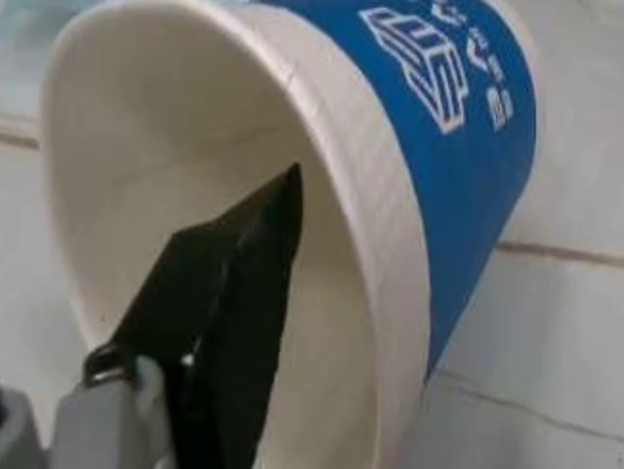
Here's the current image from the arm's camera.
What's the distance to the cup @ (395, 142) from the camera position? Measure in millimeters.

about 114 mm

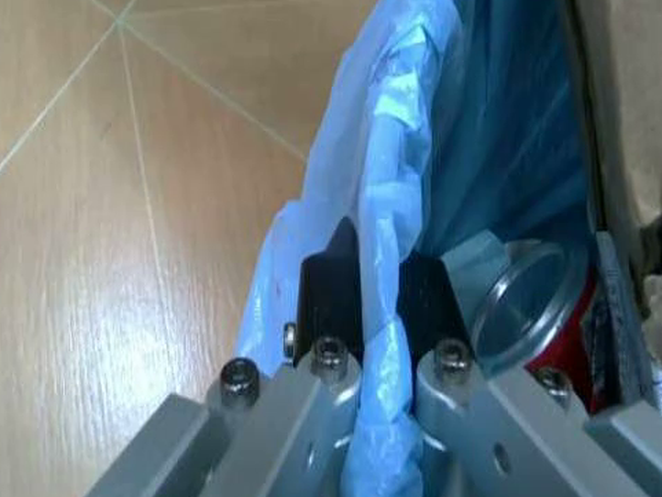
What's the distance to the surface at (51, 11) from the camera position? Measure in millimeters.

about 361 mm

